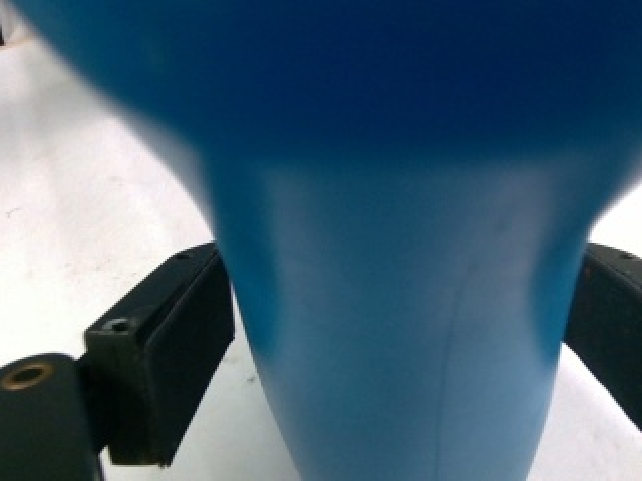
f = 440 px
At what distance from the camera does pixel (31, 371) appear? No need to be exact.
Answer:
7 centimetres.
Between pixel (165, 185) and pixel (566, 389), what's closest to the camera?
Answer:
Pixel (566, 389).
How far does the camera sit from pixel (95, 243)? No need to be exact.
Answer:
23 centimetres.
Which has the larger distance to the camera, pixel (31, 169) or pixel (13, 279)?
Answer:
Pixel (31, 169).
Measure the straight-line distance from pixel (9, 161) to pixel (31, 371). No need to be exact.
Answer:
29 centimetres.
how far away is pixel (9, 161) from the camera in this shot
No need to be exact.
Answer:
29 centimetres.
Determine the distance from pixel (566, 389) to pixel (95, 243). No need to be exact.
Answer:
22 centimetres.
